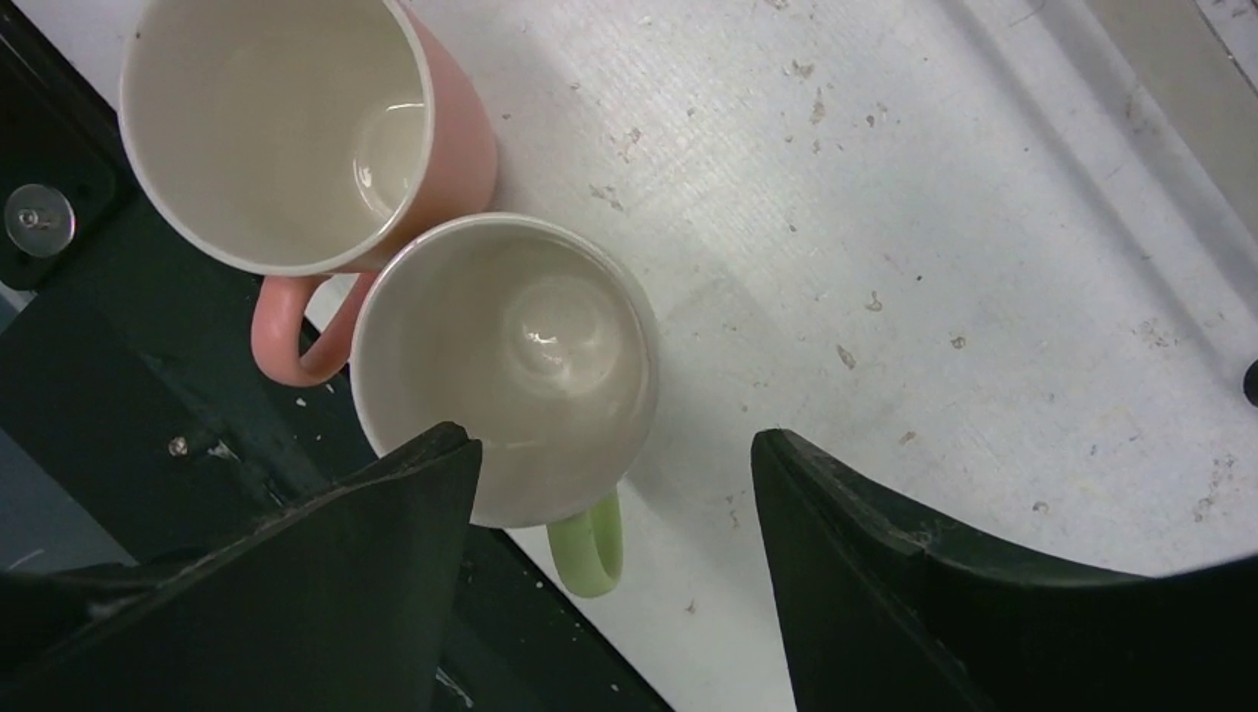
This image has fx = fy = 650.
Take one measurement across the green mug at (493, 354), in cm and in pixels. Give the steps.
Physical span ≈ 8.0 cm
Edges: (380, 275), (636, 456)
Apparent span = sqrt((636 - 380)^2 + (456 - 275)^2) = 314 px
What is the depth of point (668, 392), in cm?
26.6
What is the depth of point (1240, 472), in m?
0.26
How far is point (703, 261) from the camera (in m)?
0.26
